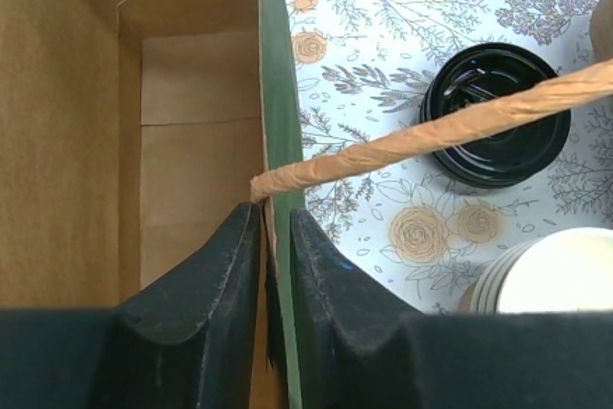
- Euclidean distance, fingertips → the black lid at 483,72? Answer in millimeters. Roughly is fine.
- ~259 millimeters.
